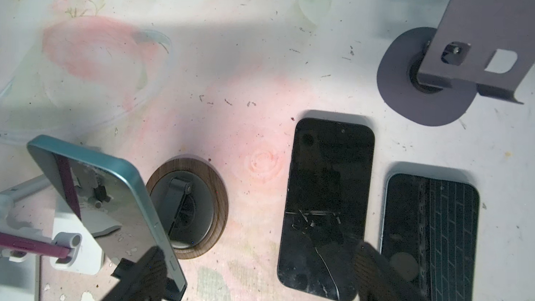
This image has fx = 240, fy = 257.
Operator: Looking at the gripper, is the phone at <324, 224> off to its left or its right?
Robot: right
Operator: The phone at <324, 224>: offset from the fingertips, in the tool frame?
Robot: 63 millimetres right, 96 millimetres down, 98 millimetres forward
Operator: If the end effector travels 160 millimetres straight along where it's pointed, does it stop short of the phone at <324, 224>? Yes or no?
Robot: No
